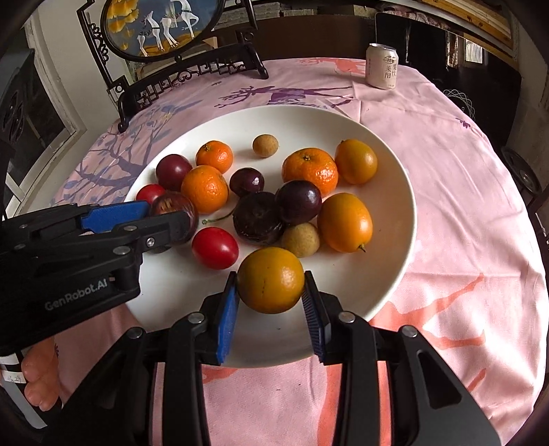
Between pixel (x=333, y=251) and pixel (x=386, y=101), the one that lies farther from the camera is pixel (x=386, y=101).
Of pixel (x=116, y=210) and pixel (x=171, y=134), the more distant from the viewpoint is pixel (x=171, y=134).
The distance separating pixel (x=116, y=210) and pixel (x=386, y=101) is roughly 365 millimeters.
